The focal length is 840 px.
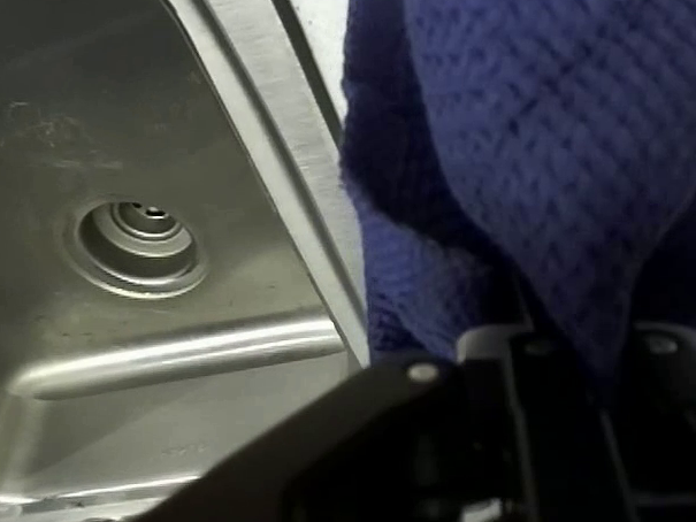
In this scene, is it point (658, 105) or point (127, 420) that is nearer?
point (658, 105)

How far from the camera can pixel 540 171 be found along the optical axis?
0.117 metres

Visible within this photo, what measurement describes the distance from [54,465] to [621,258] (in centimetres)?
70.7

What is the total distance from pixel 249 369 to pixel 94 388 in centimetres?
14.5

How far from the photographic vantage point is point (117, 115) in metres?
0.551

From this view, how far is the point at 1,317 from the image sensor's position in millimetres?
736

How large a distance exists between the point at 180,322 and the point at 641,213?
64.5cm

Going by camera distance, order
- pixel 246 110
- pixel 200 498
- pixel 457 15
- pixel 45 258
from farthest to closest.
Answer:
pixel 45 258
pixel 246 110
pixel 457 15
pixel 200 498

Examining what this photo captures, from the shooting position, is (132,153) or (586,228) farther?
(132,153)

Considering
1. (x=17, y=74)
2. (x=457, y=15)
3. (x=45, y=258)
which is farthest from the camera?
(x=45, y=258)

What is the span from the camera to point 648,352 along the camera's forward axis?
0.126m

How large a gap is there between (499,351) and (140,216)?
1.796 feet

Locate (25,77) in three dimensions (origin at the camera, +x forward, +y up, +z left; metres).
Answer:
(0.527, 0.113, 0.197)

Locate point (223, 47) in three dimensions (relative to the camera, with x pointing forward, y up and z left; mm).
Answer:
(374, 95, 55)

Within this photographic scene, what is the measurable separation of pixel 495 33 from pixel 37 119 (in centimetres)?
50.0

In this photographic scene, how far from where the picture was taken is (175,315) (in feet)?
2.388

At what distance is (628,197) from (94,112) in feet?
1.599

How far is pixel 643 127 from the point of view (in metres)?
0.112

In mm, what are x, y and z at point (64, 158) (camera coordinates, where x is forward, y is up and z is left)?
(594, 72, 195)

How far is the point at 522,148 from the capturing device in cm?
11.7

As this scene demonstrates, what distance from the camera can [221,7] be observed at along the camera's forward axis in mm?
355

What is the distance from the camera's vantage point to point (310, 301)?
697 millimetres
